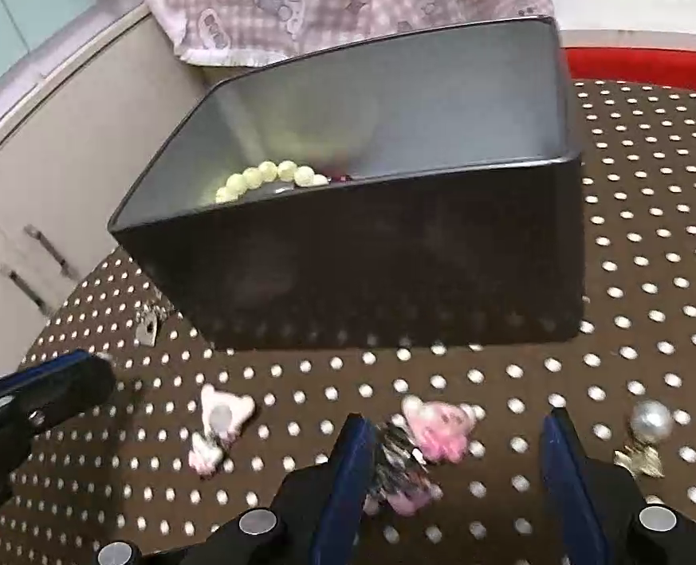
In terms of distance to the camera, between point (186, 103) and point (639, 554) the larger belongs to point (186, 103).
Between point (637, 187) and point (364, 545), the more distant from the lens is point (637, 187).
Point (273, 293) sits 0.153 m from the camera.
